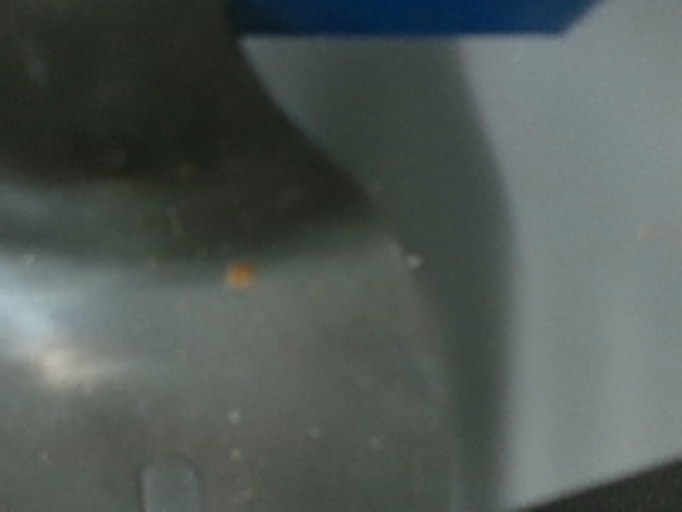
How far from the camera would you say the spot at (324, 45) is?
The spot at (324, 45) sits about 0.097 meters away.
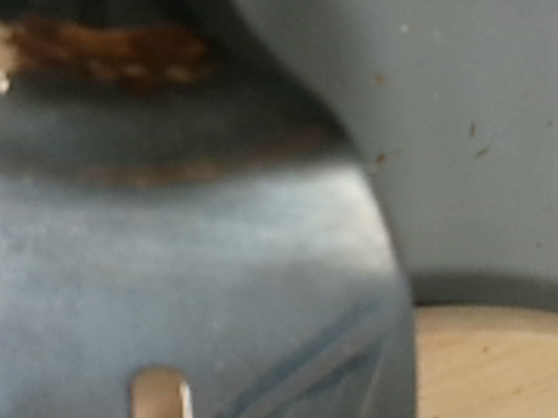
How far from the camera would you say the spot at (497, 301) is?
The spot at (497, 301) sits about 0.152 meters away.
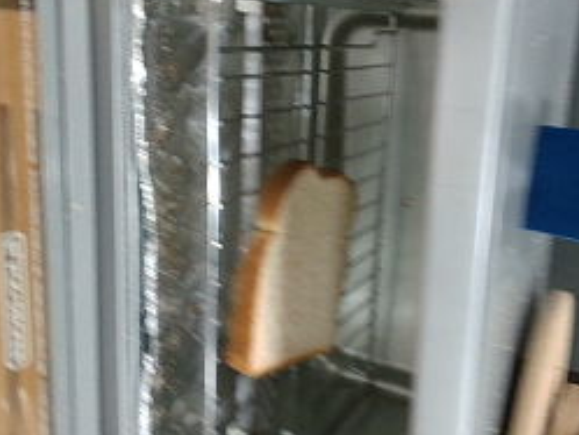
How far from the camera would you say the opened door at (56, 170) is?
The opened door at (56, 170) sits about 0.314 meters away.
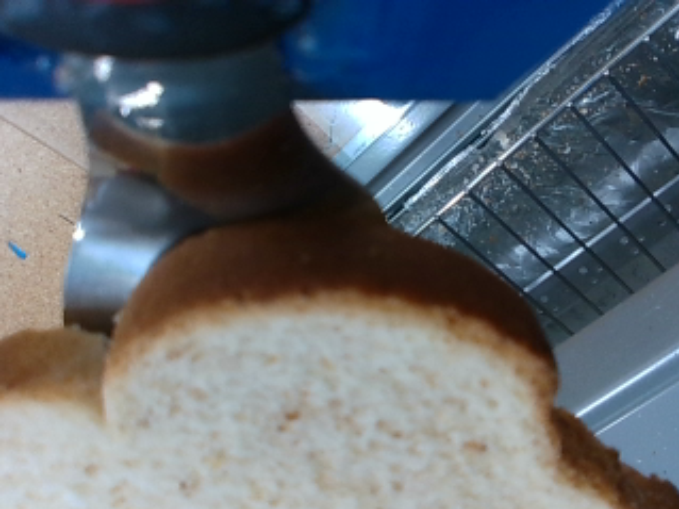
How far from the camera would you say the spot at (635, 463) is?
The spot at (635, 463) sits about 0.214 meters away.
